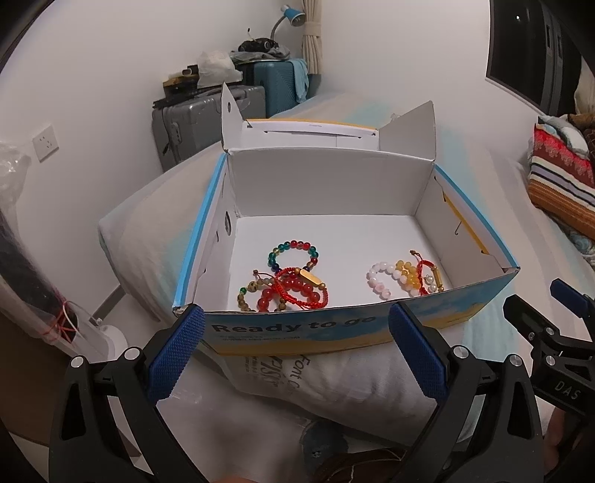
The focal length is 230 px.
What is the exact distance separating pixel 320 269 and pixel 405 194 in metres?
0.206

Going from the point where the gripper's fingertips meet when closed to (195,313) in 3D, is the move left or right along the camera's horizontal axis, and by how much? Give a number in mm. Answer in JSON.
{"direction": "left", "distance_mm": 47}

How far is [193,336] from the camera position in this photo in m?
0.093

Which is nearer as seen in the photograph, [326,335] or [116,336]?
[326,335]

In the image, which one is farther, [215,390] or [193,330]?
[215,390]

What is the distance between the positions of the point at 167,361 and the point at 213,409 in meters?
0.747

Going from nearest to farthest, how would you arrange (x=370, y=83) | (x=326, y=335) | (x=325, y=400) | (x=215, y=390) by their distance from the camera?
(x=326, y=335), (x=325, y=400), (x=215, y=390), (x=370, y=83)

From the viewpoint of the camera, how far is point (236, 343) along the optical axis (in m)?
0.181

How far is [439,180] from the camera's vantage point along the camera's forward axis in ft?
1.006

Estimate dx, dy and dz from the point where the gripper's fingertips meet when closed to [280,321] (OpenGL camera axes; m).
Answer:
(-0.010, -0.017, -0.016)

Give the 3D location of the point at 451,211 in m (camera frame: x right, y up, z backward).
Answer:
(0.235, 0.049, -0.285)

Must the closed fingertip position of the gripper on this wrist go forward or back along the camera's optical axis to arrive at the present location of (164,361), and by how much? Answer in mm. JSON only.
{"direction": "back", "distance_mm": 64}

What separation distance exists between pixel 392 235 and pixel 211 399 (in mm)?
736

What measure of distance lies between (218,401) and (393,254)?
702 millimetres

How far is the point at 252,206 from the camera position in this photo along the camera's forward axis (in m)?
0.355

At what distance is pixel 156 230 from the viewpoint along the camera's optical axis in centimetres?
34.6

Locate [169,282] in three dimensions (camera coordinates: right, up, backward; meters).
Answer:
(-0.191, -0.058, -0.305)

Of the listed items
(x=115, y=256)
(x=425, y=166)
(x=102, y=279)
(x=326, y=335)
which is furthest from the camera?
(x=102, y=279)

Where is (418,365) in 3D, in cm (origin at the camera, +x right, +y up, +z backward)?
(4.9, -4.8, -7.2)

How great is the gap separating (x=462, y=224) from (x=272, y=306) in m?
0.284

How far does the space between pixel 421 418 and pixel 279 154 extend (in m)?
0.400

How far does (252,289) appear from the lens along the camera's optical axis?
0.272m

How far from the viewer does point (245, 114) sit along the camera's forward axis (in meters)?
0.809

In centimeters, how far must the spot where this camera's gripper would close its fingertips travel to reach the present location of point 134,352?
9.1

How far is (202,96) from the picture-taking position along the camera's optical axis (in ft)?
2.143

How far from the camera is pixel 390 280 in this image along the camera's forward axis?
293mm

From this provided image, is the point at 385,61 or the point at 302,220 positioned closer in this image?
the point at 302,220
